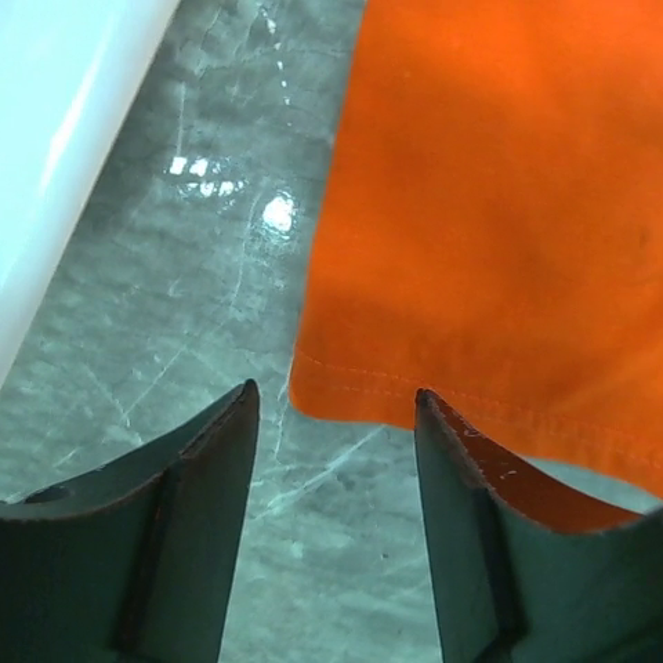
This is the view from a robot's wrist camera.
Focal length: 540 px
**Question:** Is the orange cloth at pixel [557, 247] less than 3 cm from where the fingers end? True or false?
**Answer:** False.

